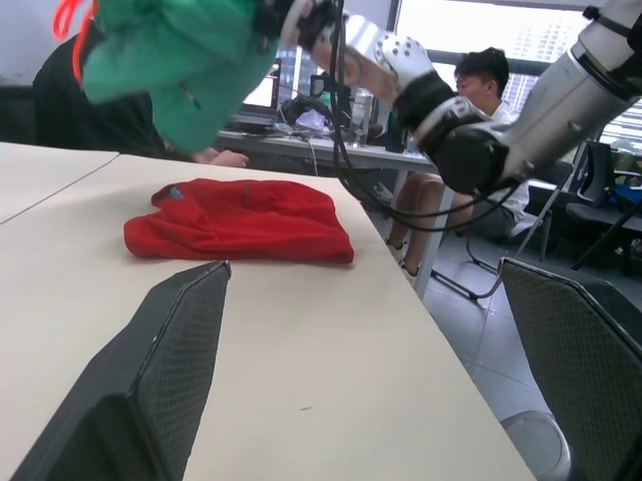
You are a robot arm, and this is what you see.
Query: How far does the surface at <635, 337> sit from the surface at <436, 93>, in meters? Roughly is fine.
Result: About 0.37 m apart.
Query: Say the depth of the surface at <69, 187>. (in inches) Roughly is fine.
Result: 21 in or so.
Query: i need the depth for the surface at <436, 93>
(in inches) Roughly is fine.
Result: Roughly 15 in.
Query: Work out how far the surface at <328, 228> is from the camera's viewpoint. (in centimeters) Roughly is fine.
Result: Around 41 cm.
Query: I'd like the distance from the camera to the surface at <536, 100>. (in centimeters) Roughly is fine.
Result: The depth is 35 cm.
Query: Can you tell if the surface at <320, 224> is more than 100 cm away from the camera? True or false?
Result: False
